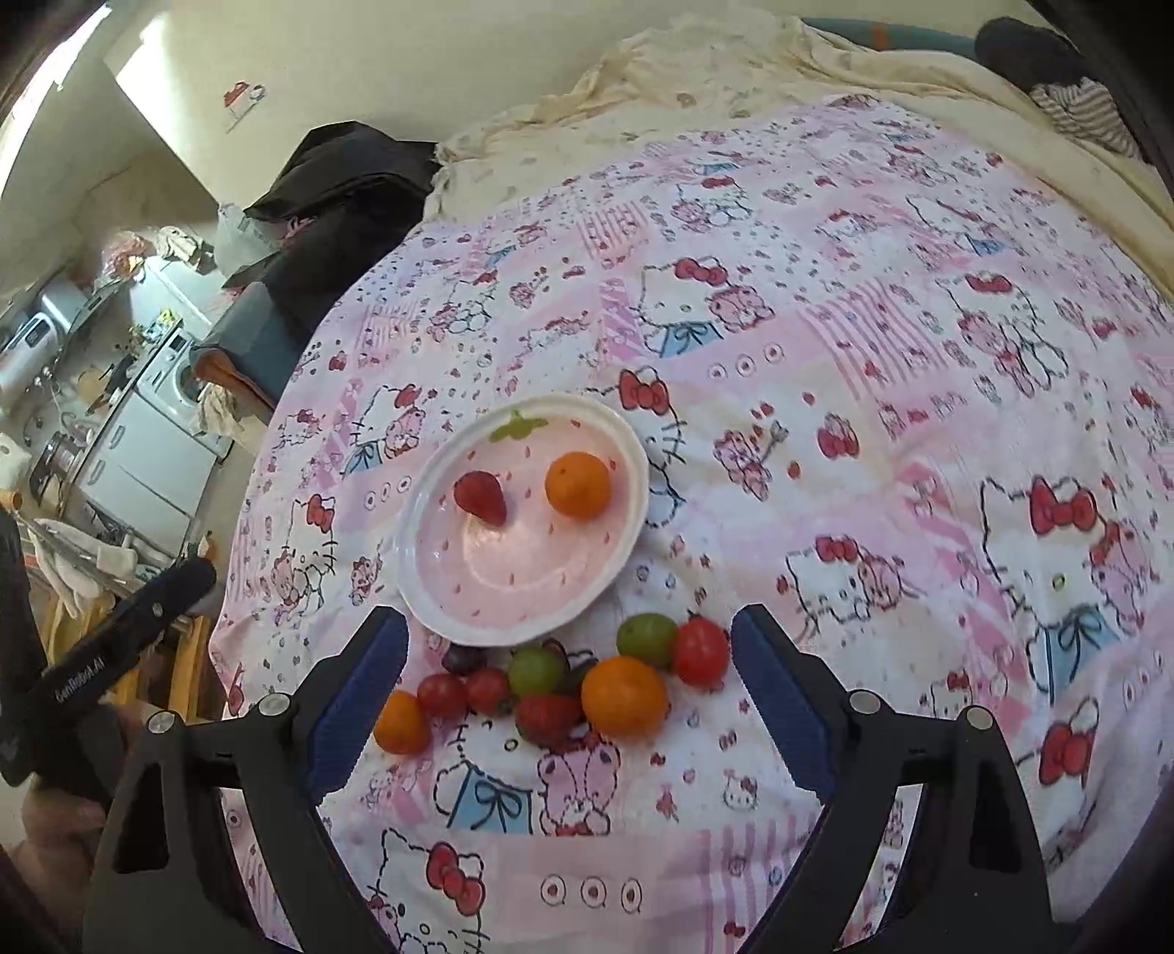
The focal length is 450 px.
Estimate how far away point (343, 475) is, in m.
0.415
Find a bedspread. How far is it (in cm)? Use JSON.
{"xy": [844, 353], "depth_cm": 25.2}
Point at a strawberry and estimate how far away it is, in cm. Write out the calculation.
Position in the image: (481, 497)
Endpoints: (458, 479), (506, 510)
Span in pixels = sqrt((506 - 458)^2 + (510 - 479)^2) = 57 px
Real span ≈ 4.3 cm
Depth = focal length * real span / span in pixels = 450 * 4.3 / 57 = 33.9 cm
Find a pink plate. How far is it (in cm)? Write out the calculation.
Position in the image: (441, 595)
Endpoints: (423, 625), (618, 416)
Span in pixels = sqrt((618 - 423)^2 + (625 - 416)^2) = 286 px
Real span ≈ 19.7 cm
Depth = focal length * real span / span in pixels = 450 * 19.7 / 286 = 31.0 cm
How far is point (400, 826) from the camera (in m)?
0.198
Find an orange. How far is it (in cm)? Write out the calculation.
Position in the image: (578, 485)
Endpoints: (578, 451), (578, 521)
Span in pixels = 521 - 451 = 70 px
Real span ≈ 4.5 cm
Depth = focal length * real span / span in pixels = 450 * 4.5 / 70 = 28.9 cm
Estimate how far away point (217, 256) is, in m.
0.850
